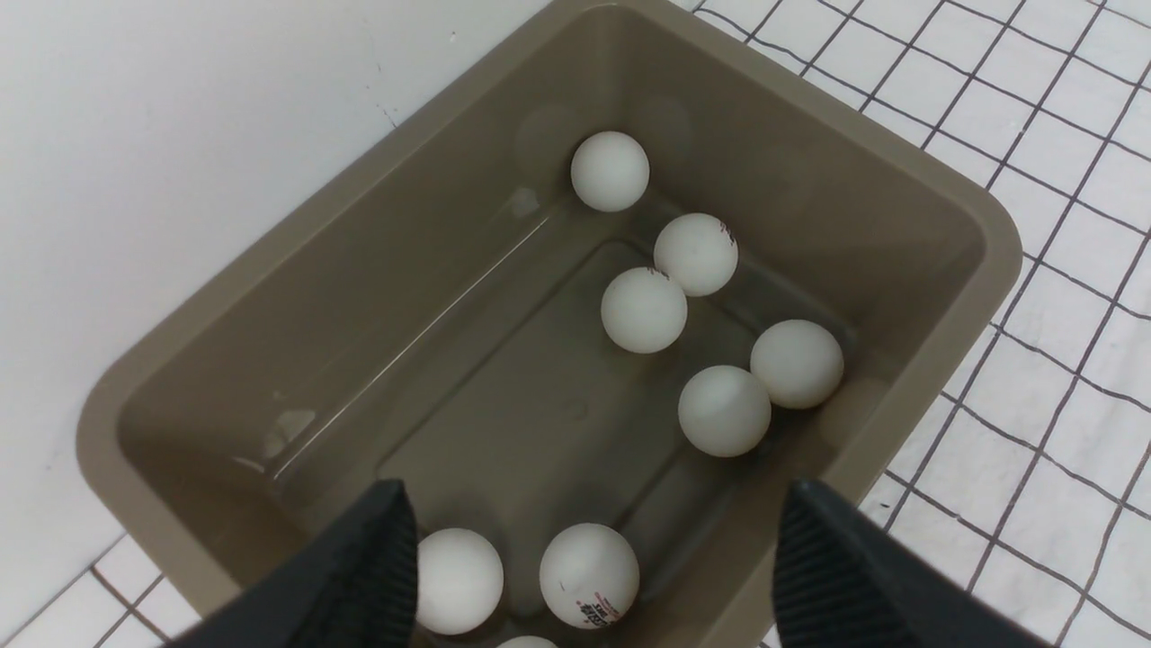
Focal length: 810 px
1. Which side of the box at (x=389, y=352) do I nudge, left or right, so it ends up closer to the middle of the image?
left
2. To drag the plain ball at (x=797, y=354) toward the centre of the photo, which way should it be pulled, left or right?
left
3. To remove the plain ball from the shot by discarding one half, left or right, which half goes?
right
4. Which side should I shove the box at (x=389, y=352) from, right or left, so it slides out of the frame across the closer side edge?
right
